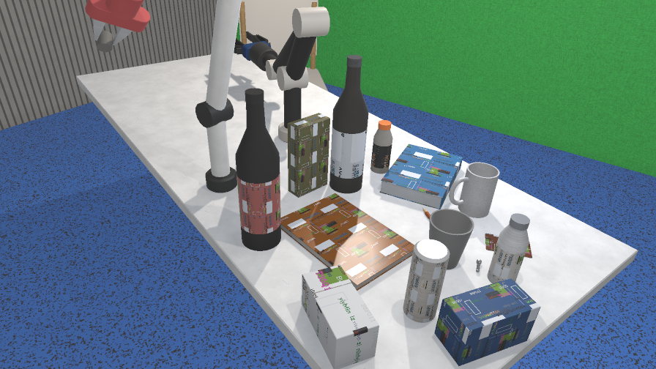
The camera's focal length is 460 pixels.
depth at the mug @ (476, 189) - 0.947 m
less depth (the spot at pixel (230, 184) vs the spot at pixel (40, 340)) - the spot at pixel (230, 184)
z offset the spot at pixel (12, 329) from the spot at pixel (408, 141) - 0.299 m
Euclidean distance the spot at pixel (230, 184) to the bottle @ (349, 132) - 0.289 m
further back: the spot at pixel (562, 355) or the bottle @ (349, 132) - the spot at pixel (562, 355)
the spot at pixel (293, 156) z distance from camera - 0.975 m
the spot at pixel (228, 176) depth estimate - 1.017 m
